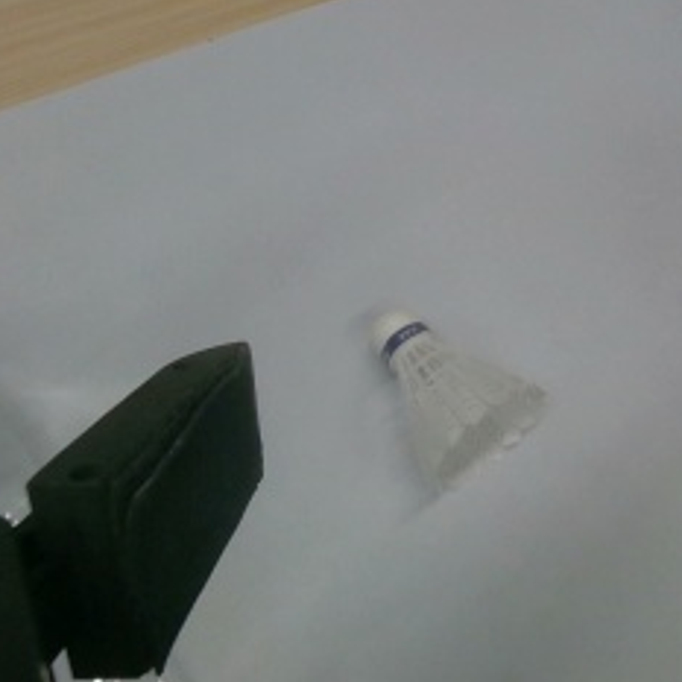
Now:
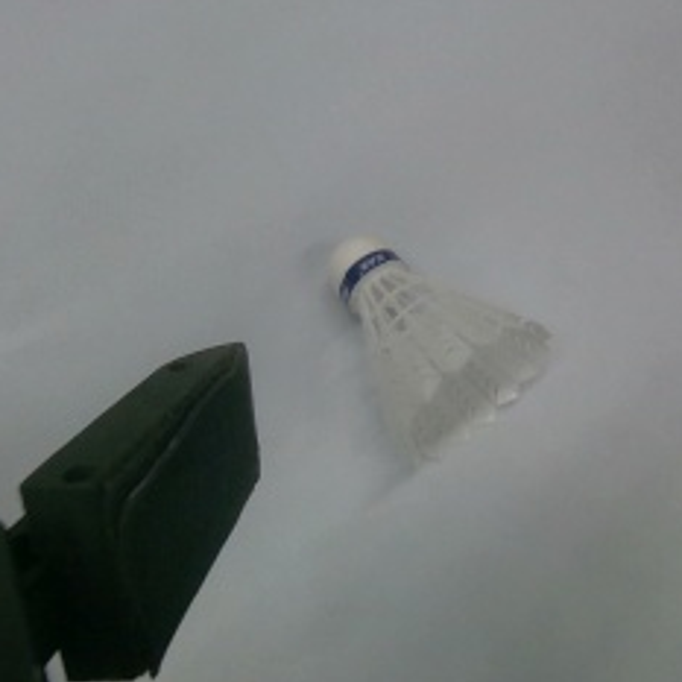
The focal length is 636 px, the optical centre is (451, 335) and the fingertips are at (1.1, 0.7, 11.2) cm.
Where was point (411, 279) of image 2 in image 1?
[439, 347]
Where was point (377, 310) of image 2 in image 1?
[411, 371]
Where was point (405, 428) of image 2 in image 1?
[433, 465]
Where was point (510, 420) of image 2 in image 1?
[514, 456]
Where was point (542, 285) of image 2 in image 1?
[542, 348]
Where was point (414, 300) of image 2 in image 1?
[441, 365]
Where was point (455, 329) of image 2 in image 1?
[473, 390]
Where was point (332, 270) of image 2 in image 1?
[375, 338]
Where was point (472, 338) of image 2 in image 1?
[487, 398]
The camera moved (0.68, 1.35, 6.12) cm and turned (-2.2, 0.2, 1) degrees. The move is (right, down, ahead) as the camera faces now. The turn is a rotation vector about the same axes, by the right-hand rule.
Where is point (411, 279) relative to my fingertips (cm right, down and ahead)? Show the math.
In image 1: (439, 347)
Lens distortion: small
Corrected for the turn = (439, 347) rotated by (2.2, -0.2, -1) degrees = (437, 323)
Shift in y = 323 − 279 = 44 px
Pixels from centre = 323 − 335 = -12 px
Depth = (focal length × move down − pixels from centre × move ahead) ÷ shift = (636 × 1.35 − (-12) × 6.12) ÷ 44 = (858.6 − (-73.44)) ÷ 44 = 932.04 ÷ 44 = 21.2 cm
Right of the camera = (x − centre x) × depth ÷ focal length = (411 − 451) × 21.2 ÷ 636 = -1.3 cm
Down from the camera = (y − centre y) × depth ÷ focal length = (279 − 335) × 21.2 ÷ 636 = -1.9 cm
From the fingertips = (right, down, depth) − fingertips = (-1.3, -1.9, 21.2) − (1.1, 0.7, 11.2) = (-2.4, -2.6, 10.0) cm
If I closed now, would that point be between the fingertips? no
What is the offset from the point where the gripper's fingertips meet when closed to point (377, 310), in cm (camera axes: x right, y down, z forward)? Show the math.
In image 1: (411, 371)
Lens distortion: small
Corrected for the turn = (411, 371) rotated by (2.2, -0.2, -1) degrees = (409, 347)
Shift in y = 347 − 310 = 37 px
Pixels from centre = 347 − 335 = 12 px
Depth = (focal length × move down − pixels from centre × move ahead) ÷ shift = (636 × 1.35 − 12 × 6.12) ÷ 37 = (858.6 − 73.44) ÷ 37 = 785.16 ÷ 37 = 21.2 cm
Right of the camera = (x − centre x) × depth ÷ focal length = (377 − 451) × 21.2 ÷ 636 = -2.5 cm
Down from the camera = (y − centre y) × depth ÷ focal length = (310 − 335) × 21.2 ÷ 636 = -0.8 cm
From the fingertips = (right, down, depth) − fingertips = (-2.5, -0.8, 21.2) − (1.1, 0.7, 11.2) = (-3.6, -1.5, 10.0) cm
If I closed now, would that point be between the fingertips? no
